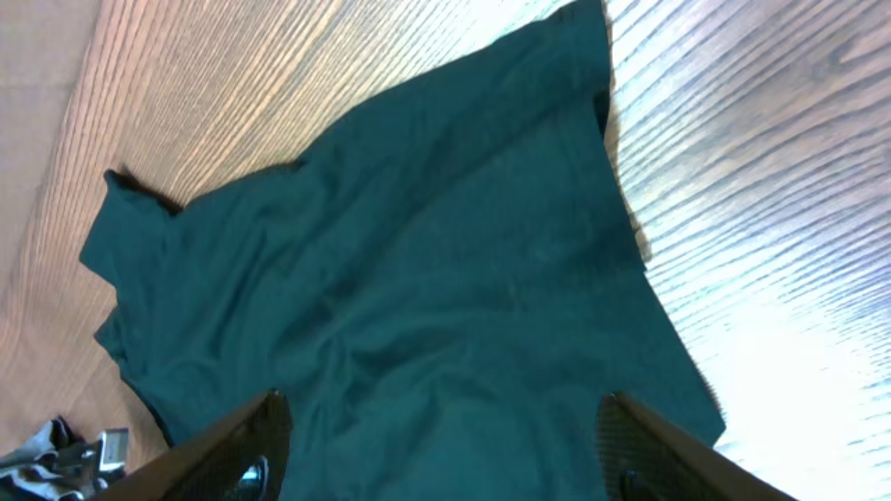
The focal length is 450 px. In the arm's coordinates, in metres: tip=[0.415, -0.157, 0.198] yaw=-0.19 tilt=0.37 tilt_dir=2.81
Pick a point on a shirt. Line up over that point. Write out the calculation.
Shirt: pixel (419, 279)
Where the gripper would land: (565, 190)
Gap right in the picture ~ -0.098 m
Gap up in the picture ~ -0.077 m
Picture right, in the arm's axes = (cos(yaw), sin(yaw)) = (cos(-0.19), sin(-0.19)) = (0.982, -0.189)
Picture up, in the arm's axes = (-sin(yaw), cos(yaw)) = (0.189, 0.982)
Move = gap right * picture right + gap up * picture up = -0.098 * (0.982, -0.189) + (-0.077) * (0.189, 0.982) = (-0.111, -0.057) m
New position = tip + move = (0.415, -0.157) + (-0.111, -0.057) = (0.304, -0.214) m
Distance to move = sqrt((-0.111)**2 + (-0.057)**2) = 0.125 m
Lined up before moving (within 0.02 m)? 0.125 >= 0.02, so no
